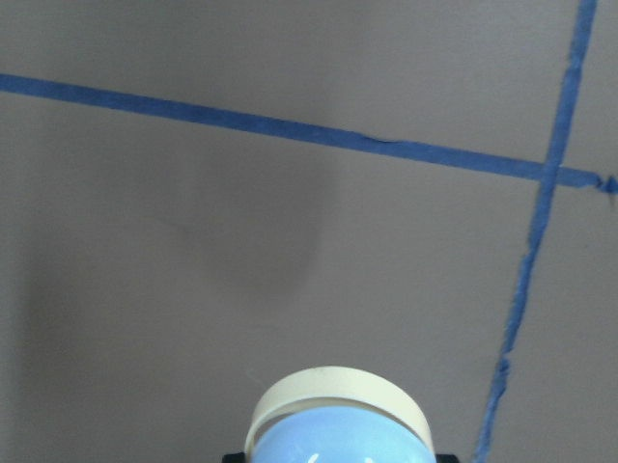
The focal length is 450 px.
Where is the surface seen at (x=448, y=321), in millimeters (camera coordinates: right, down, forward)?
(81, 51, 263)

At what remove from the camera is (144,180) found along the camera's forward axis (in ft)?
0.858

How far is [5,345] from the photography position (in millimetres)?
273

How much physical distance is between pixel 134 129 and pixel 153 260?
77mm

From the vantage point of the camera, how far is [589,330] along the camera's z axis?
0.260 m

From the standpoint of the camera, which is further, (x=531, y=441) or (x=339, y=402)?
(x=531, y=441)

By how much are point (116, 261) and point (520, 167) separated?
0.241m

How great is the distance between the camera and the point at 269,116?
0.841ft

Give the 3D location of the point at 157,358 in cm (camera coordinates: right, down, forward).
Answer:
(-9.1, 7.5, 27.1)

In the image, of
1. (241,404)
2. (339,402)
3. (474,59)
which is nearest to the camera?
(339,402)

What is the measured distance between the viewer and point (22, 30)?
25.6 cm

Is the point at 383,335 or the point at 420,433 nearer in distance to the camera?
the point at 420,433

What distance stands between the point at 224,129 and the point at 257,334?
12.1 cm

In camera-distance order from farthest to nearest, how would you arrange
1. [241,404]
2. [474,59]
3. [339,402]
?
[241,404] > [474,59] > [339,402]

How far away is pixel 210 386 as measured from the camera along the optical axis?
27.1 centimetres

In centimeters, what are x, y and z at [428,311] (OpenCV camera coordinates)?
(6.9, 4.5, 26.3)

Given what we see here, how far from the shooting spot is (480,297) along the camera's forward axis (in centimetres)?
26.1

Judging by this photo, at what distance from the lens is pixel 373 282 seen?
26.3cm

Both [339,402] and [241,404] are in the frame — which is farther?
[241,404]

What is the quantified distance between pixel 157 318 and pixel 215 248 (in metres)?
0.055

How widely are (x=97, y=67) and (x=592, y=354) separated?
0.332 meters

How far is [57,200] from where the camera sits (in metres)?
0.264

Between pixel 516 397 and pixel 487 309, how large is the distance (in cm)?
5.7
